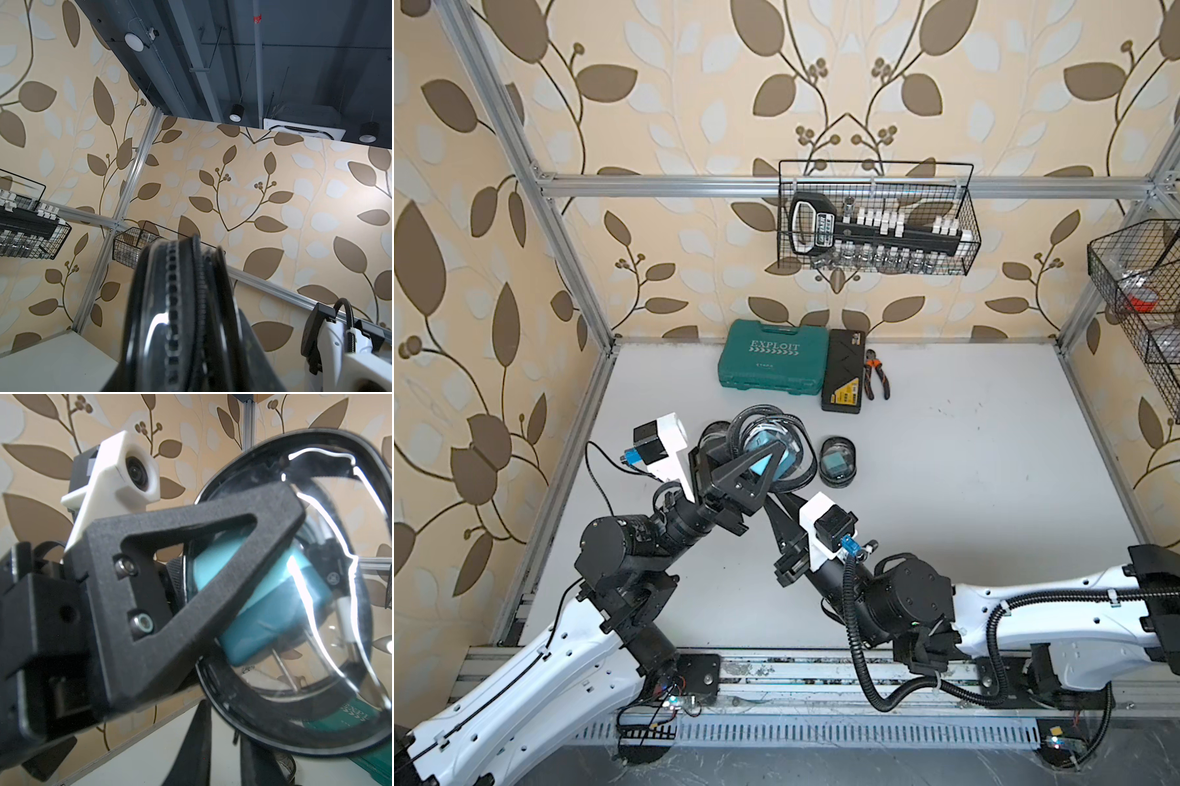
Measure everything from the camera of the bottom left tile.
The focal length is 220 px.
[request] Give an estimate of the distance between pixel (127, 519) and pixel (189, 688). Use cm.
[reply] Approximately 7.1 centimeters.
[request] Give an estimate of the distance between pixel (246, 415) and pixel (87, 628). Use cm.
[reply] Approximately 96.7 centimeters.
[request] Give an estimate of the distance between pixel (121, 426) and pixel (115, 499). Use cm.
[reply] Approximately 52.7 centimeters.
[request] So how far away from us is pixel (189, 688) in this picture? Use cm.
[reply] About 9.8 centimeters from the camera.
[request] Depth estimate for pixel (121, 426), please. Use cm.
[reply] 54.3 centimeters or so.
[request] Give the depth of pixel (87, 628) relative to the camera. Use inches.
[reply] Pixel (87, 628) sits about 3.2 inches away.
